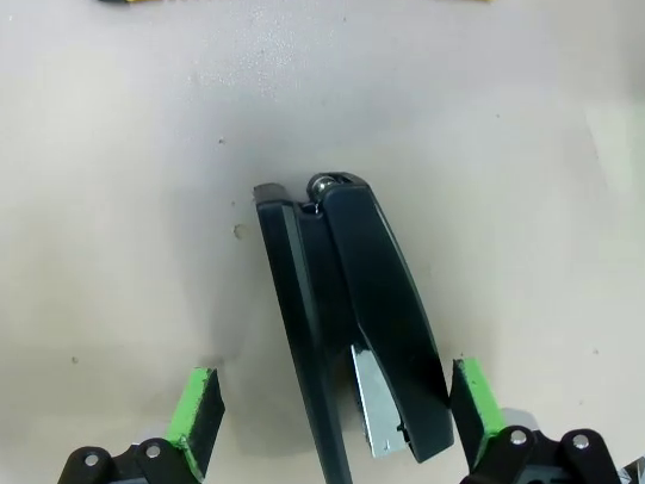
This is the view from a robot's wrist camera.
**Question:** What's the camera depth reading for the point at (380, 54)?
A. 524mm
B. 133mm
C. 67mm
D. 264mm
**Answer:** B. 133mm

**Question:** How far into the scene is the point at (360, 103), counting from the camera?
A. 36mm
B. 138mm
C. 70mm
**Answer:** B. 138mm

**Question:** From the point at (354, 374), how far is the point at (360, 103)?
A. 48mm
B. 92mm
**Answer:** B. 92mm

